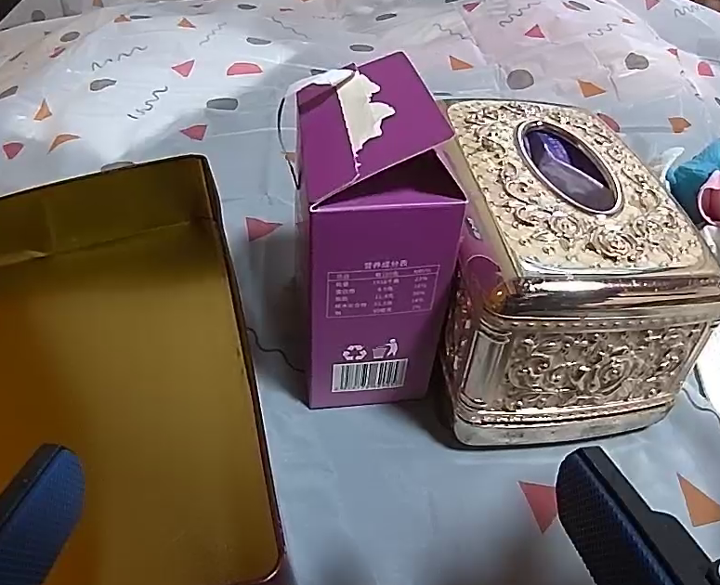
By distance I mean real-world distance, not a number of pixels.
Work out how far the spot at pixel (630, 286) is from the spot at pixel (335, 427). Reply in plain English.
Answer: Measured in 3D, the distance from the spot at pixel (630, 286) to the spot at pixel (335, 427) is 14.7cm.
Would you say the spot at pixel (630, 286) is behind the spot at pixel (569, 98), depth-wise, from the camera's view?
Answer: Nope
I want to know how far the spot at pixel (231, 198) is from the camera. Reply in plain English.
Answer: The distance from the camera to the spot at pixel (231, 198) is 40.4cm.
I'm wondering how far the spot at pixel (99, 354) is from the spot at pixel (141, 106). Reply in plain English.
Answer: Straight-line distance, the spot at pixel (141, 106) to the spot at pixel (99, 354): 30.9cm.
What's the camera depth reading for the spot at pixel (99, 354)? Reply in plain English.
Answer: The spot at pixel (99, 354) appears at a camera distance of 29.0cm.
